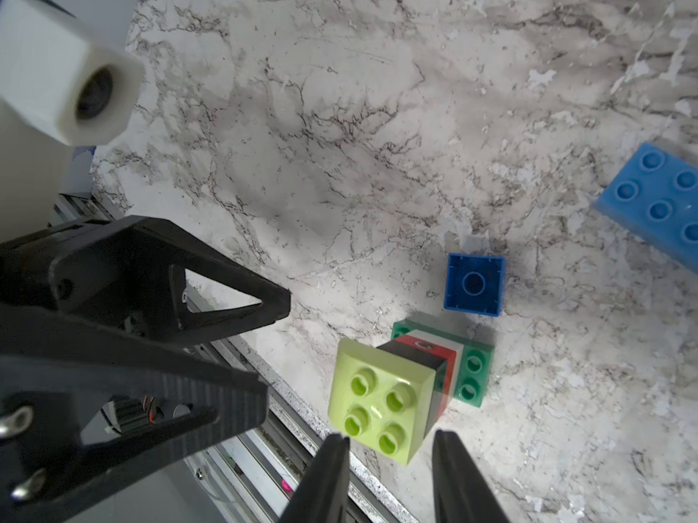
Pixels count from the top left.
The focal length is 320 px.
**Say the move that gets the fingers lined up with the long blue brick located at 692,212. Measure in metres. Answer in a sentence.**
0.142 metres to the right and 0.047 metres up should do it.

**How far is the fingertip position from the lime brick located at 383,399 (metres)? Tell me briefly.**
About 0.030 metres.

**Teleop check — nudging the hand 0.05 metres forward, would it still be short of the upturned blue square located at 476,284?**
Yes

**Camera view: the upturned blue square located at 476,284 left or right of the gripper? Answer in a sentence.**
I'd say right.

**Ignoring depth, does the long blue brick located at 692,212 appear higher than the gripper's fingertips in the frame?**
Yes.

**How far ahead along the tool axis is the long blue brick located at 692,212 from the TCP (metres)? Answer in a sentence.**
That'd be 0.081 metres.

